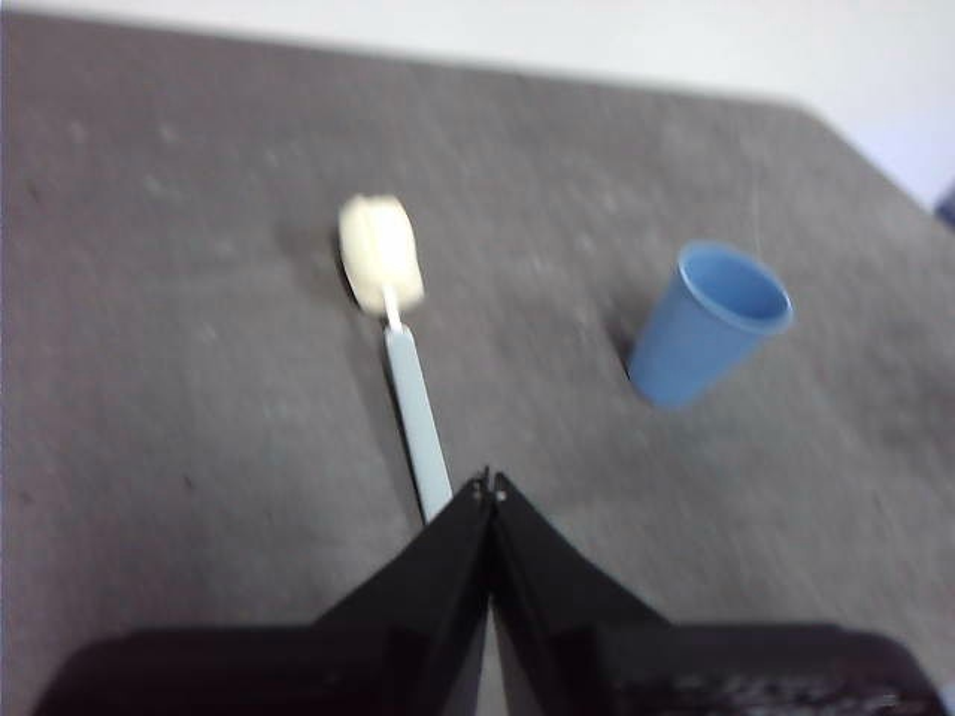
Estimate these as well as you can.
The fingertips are twenty-four centimetres off the table.
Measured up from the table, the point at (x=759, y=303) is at ten centimetres.
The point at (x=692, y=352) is seven centimetres above the table.
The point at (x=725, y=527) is zero centimetres above the table.
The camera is thirty-five centimetres above the table.
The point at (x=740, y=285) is ten centimetres above the table.
